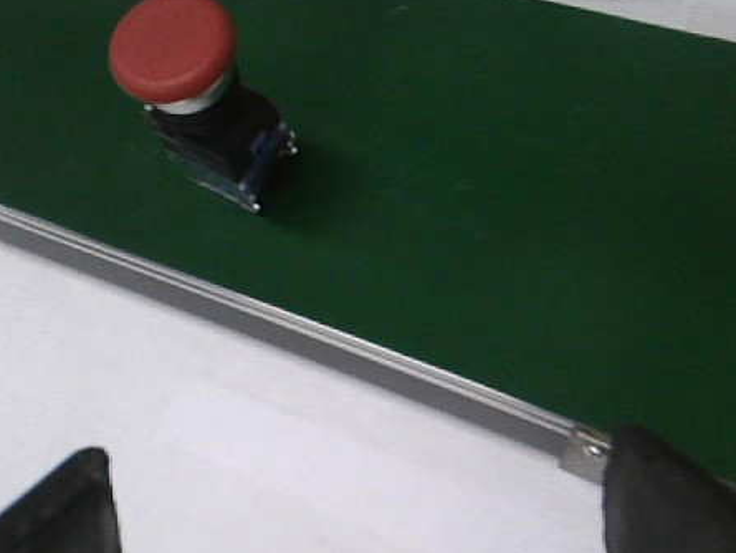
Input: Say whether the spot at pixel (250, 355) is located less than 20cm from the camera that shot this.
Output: No.
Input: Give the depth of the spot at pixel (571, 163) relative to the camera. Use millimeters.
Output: 284mm.
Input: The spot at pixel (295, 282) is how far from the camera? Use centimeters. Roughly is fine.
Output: 28cm.
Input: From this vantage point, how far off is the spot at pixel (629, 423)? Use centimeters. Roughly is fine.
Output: 25cm.
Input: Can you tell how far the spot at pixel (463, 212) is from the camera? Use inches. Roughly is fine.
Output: 11in.
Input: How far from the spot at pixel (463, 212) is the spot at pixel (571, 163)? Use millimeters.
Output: 41mm.
